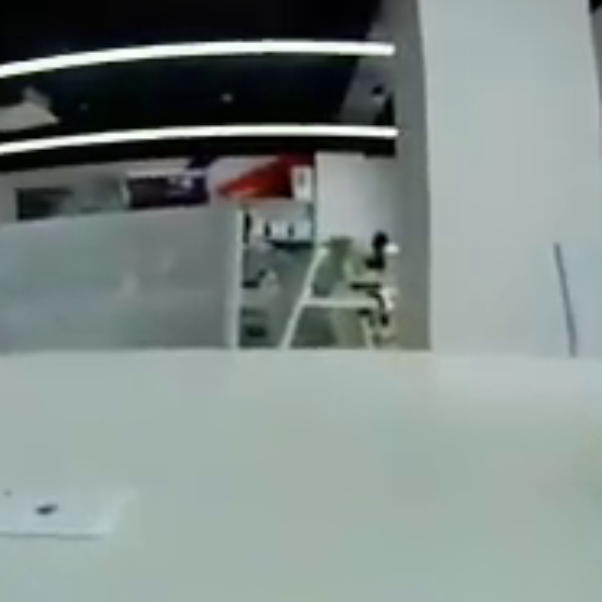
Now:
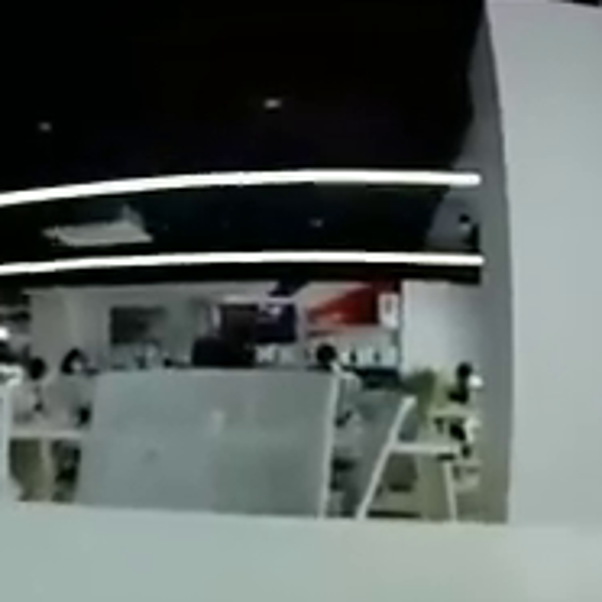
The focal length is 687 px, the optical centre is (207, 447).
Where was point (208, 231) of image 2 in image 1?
[116, 110]
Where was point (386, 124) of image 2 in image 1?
out of view
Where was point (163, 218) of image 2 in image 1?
[69, 98]
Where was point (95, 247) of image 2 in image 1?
[0, 133]
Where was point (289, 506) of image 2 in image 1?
[203, 342]
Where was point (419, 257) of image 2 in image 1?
[332, 129]
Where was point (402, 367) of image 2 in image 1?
[317, 239]
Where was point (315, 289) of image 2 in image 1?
[226, 164]
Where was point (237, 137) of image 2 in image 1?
[144, 11]
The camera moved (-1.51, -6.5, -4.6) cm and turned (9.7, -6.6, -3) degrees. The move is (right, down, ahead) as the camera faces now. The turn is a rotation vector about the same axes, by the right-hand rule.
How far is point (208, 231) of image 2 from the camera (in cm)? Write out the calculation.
Same point in image 1: (116, 110)
Lens distortion: too large to triangulate
Depth by eye ≈ 454.3 cm
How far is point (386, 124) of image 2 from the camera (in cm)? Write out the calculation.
Same point in image 1: out of view, so can't triangulate
Depth by eye ≈ 358.4 cm
